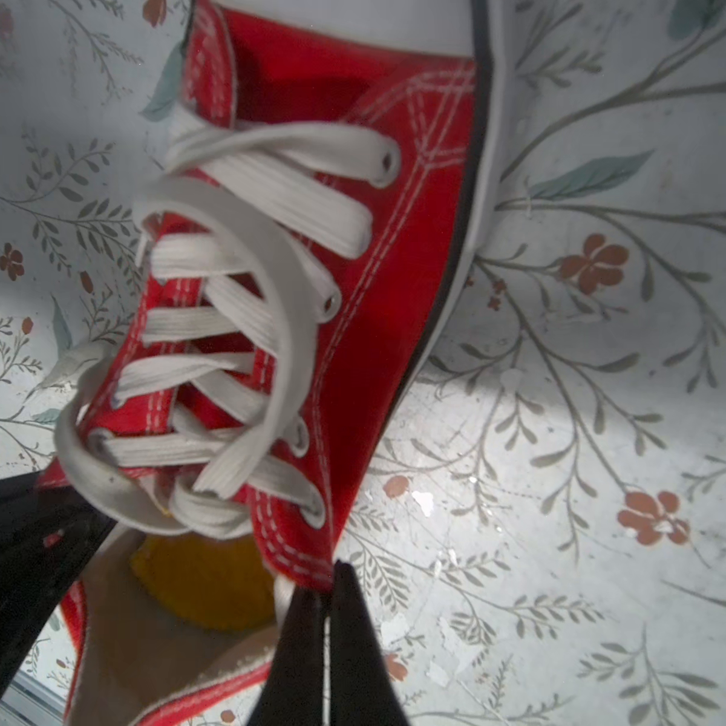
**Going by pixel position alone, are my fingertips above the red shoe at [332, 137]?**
no

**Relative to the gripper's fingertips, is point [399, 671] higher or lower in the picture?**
lower

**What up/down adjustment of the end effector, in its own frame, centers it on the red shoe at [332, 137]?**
3.5 in up

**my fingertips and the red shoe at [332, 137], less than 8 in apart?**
yes

